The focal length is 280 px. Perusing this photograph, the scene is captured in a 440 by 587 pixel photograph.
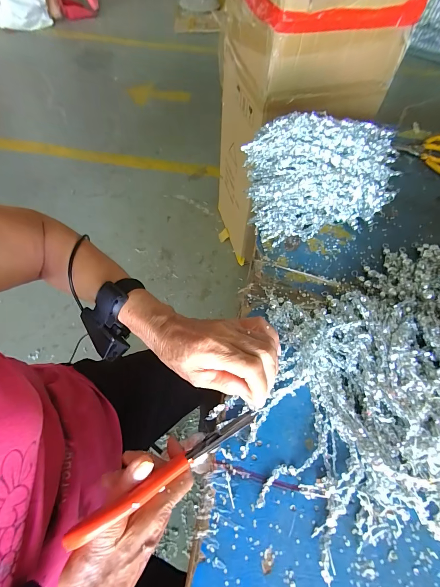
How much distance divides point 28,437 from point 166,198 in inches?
57.89

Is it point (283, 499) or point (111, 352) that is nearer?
point (283, 499)

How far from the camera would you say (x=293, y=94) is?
0.666 metres

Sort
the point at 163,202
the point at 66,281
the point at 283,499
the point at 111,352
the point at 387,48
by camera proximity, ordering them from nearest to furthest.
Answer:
the point at 283,499 → the point at 111,352 → the point at 66,281 → the point at 387,48 → the point at 163,202

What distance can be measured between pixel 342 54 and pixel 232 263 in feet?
2.501

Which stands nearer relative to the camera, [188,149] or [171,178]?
[171,178]

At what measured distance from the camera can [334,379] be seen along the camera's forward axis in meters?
0.307

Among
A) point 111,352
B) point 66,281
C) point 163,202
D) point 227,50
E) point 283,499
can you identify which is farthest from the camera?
point 163,202

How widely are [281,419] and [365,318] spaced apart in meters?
0.146

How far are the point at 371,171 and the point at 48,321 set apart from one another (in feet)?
3.904

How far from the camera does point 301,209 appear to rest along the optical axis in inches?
15.94

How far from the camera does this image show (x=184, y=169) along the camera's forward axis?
163.5cm

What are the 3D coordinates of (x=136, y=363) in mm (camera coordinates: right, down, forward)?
(-162, 136, 535)

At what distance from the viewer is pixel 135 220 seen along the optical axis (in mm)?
1342

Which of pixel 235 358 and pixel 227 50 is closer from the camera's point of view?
pixel 235 358

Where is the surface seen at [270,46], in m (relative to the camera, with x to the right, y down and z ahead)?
(0.102, -0.502, 0.562)

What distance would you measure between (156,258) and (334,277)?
969 mm

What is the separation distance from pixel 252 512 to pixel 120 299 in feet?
0.791

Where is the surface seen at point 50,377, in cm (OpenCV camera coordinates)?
(-22.5, 11.1, 36.6)

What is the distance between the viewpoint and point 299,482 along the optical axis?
0.268 metres

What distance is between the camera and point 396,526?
0.818 ft

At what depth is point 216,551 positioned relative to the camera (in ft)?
0.789

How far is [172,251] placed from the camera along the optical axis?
1.263 meters
